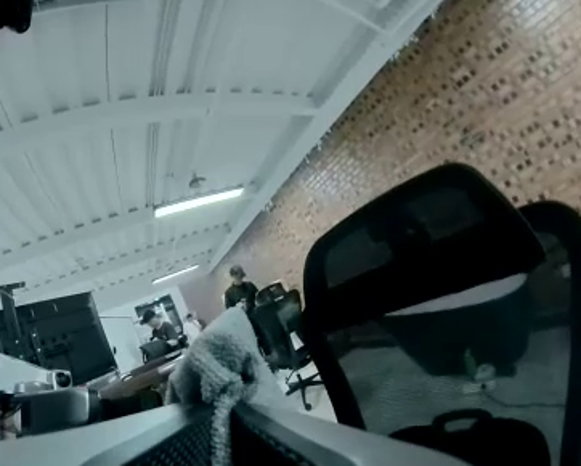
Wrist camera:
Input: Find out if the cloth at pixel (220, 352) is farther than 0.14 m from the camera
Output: no
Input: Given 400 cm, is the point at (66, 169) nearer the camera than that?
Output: yes
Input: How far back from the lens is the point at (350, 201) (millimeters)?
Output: The point at (350, 201) sits about 2808 mm away.
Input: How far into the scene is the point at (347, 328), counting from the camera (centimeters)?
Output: It's roughly 45.0 cm from the lens.
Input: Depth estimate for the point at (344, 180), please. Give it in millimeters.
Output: 2807 mm.
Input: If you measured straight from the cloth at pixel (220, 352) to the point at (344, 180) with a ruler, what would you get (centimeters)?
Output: Around 285.2 cm.
